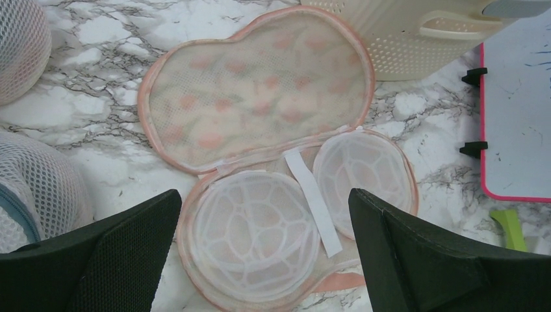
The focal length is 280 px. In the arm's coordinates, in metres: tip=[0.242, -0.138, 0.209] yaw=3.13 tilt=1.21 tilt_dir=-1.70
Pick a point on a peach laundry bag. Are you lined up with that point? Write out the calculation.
Peach laundry bag: pixel (255, 99)
Where the gripper would land if lowered vertically: (222, 225)
Offset right in the image ≈ 0.037 m
Offset up in the image ≈ 0.171 m
Image right, in the arm's axes = (cos(yaw), sin(yaw)) = (cos(3.13), sin(3.13)) = (-1.000, 0.012)
Image up, in the arm's axes = (-sin(yaw), cos(yaw)) = (-0.012, -1.000)
Move = offset right × image right + offset up × image up = 0.037 × (-1.000, 0.012) + 0.171 × (-0.012, -1.000) = (-0.039, -0.171) m
New position = tip + move = (0.242, -0.138) + (-0.039, -0.171) = (0.203, -0.309) m
Length of the move = √((-0.039)² + (-0.171)²) = 0.175 m
Lined up (within 0.02 m)? 0.175 ≥ 0.02, so no
